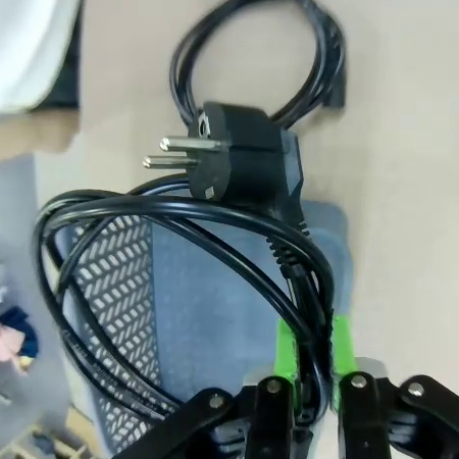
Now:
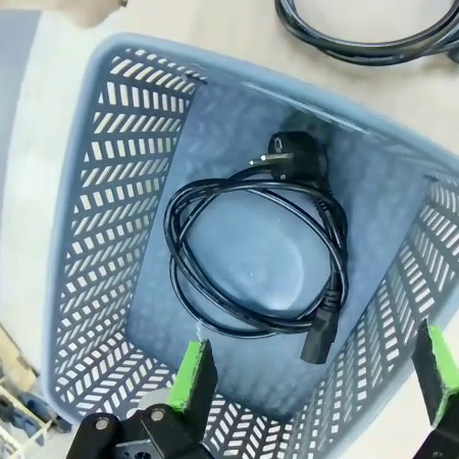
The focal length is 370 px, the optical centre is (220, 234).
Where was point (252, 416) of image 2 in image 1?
hidden
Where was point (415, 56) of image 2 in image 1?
[292, 122]
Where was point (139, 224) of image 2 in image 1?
[141, 309]
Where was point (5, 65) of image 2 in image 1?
[16, 175]
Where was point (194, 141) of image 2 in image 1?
[161, 236]
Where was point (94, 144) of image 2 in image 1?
[82, 270]
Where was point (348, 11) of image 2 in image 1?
[238, 98]
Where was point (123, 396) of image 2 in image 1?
hidden
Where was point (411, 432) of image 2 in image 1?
hidden
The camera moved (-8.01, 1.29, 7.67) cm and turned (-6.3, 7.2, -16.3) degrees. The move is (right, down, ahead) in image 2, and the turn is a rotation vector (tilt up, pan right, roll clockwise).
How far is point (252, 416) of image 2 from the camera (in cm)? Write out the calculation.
In image 1: hidden, so can't triangulate
Depth by eye ≈ 34.8 cm
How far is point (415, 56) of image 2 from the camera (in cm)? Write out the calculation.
In image 1: (292, 122)
Lens distortion: too large to triangulate
Depth by eye ≈ 20.2 cm
